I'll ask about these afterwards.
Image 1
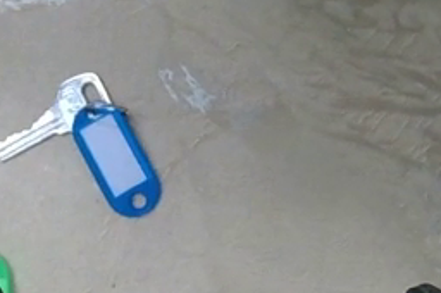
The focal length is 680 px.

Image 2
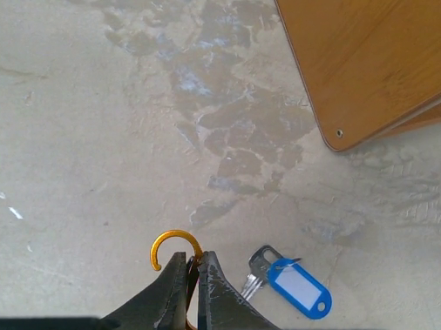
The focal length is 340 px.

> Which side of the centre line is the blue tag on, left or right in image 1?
left
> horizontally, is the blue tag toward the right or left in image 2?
right
